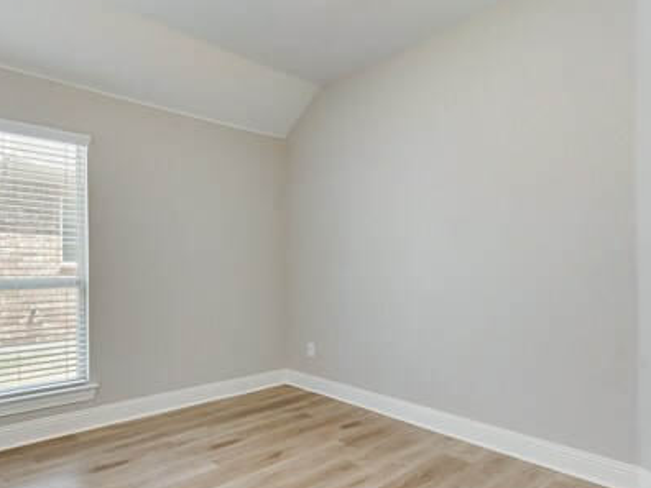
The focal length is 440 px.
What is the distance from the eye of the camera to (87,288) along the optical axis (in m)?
2.90

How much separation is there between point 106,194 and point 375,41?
2.19 metres

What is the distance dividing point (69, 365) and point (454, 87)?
321 centimetres

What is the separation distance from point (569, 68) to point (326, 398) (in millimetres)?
2851

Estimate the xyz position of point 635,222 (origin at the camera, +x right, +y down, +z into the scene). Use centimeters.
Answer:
(151, -9, 242)

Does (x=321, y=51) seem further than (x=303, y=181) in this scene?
No

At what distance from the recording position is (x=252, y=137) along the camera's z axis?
4068mm

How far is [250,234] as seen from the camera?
401 cm

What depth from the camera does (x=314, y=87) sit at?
4.00 m

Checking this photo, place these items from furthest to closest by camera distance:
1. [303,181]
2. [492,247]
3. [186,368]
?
[303,181] > [186,368] > [492,247]

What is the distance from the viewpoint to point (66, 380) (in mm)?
2774

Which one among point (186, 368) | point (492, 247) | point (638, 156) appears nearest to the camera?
point (638, 156)

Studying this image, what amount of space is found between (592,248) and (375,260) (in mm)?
1437

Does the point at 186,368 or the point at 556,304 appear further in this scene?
the point at 186,368

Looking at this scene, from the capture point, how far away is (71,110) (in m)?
2.90

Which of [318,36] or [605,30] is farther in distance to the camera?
[318,36]

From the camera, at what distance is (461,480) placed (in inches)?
94.2

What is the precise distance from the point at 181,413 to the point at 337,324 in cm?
147

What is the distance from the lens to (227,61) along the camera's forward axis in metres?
3.35

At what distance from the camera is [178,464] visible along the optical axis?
7.87 ft

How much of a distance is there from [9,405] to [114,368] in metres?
0.68

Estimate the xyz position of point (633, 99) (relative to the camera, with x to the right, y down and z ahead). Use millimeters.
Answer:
(1501, -705, 2456)

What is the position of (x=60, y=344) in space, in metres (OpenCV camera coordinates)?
(-1.80, 0.68, 2.76)
